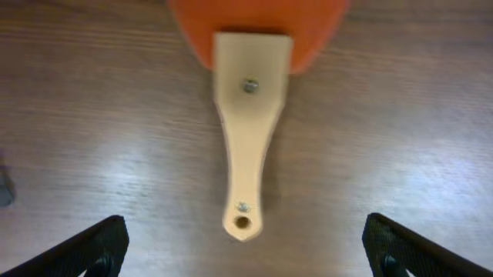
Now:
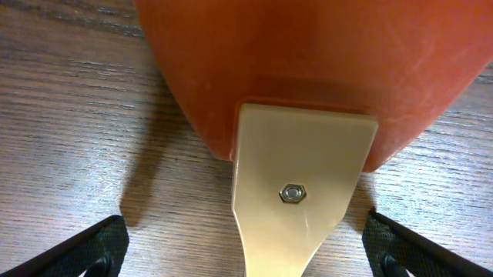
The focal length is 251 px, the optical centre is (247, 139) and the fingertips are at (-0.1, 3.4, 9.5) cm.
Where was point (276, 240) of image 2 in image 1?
[245, 118]
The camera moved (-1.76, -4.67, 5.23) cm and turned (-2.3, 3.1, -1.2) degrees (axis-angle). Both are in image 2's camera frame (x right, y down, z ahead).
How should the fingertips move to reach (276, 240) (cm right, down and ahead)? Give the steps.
Match in image 1: (245, 118)
Lens distortion: small
Corrected for the turn = (245, 118) rotated by (2.3, -3.1, 1.2) degrees = (232, 108)
Parallax in y = 108 - 240 = -132 px
Pixels from centre = 108 - 139 = -31 px
Depth = (focal length · move down - pixels from centre · move ahead) / parallax = (251 · (-4.67) - (-31) · 5.23) / (-132) = (-1172.17 - (-162.13)) / (-132) = -1010.04 / (-132) = 7.7 cm
Right of the camera = (x - centre x) · depth / focal length = (276 - 247) · 7.7 / 251 = 0.9 cm
Down from the camera = (y - centre y) · depth / focal length = (240 - 139) · 7.7 / 251 = 3.1 cm
From the fingertips = (right, down, depth) - fingertips = (0.9, 3.1, 7.7) - (-0.1, 3.4, 9.5) = (1.0, -0.3, -1.8) cm
Between the fingers? maybe
